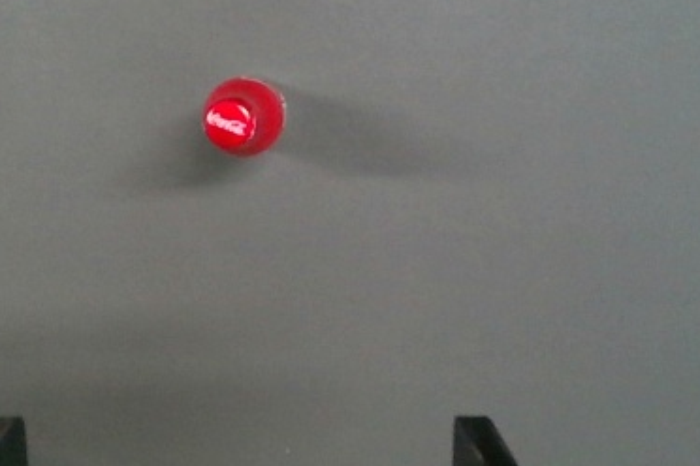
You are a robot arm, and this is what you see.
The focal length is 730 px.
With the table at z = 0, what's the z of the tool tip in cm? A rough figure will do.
approx. 42 centimetres

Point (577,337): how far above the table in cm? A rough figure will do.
approx. 0 centimetres

